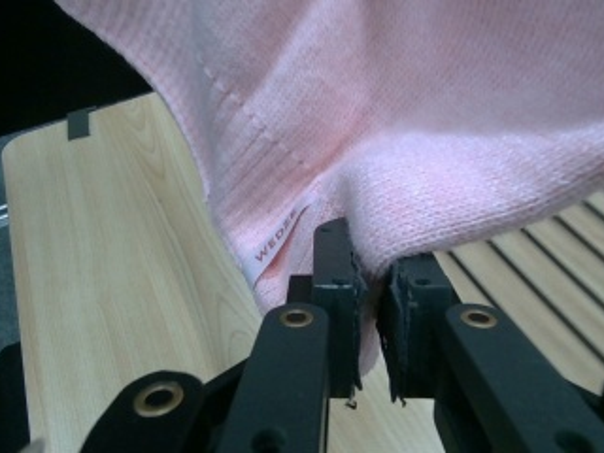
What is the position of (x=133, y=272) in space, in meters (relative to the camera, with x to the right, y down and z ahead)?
(-0.125, 0.034, 0.313)

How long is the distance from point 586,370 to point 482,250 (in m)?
0.101

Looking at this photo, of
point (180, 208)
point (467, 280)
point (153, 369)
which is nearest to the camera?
point (153, 369)

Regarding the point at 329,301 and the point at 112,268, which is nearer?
the point at 329,301

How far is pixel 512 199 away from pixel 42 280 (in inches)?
13.29

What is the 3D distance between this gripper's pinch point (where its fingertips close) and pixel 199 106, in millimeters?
66

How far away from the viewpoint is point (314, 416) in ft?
0.165

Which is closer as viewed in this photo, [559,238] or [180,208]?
[559,238]

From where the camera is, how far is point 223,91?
120mm

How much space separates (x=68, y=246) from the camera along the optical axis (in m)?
0.333

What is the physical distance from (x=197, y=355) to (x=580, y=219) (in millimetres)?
304

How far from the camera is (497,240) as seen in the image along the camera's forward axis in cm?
30.3

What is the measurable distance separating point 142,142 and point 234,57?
325 mm

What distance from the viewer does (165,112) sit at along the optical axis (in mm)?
435

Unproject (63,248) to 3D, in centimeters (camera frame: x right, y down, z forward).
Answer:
(-18.7, 1.7, 33.3)

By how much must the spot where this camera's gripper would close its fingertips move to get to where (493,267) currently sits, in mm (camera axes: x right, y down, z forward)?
(124, 21, 178)

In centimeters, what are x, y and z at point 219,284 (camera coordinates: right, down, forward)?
(-5.9, 4.2, 30.0)

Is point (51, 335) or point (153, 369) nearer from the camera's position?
point (153, 369)

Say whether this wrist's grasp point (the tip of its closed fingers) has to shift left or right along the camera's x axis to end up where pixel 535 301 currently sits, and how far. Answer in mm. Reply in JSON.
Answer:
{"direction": "right", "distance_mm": 144}

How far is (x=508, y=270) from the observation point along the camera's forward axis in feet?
0.940

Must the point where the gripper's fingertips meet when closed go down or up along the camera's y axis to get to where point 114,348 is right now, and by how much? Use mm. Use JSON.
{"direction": "down", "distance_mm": 72}

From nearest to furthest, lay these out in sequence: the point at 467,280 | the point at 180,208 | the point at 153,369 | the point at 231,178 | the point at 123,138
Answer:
the point at 231,178, the point at 153,369, the point at 467,280, the point at 180,208, the point at 123,138

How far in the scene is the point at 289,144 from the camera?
0.120 m

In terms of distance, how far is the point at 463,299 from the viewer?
276 mm

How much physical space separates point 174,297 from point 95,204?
126mm

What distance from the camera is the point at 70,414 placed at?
0.828 ft

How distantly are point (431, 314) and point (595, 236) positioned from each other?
30.4 centimetres
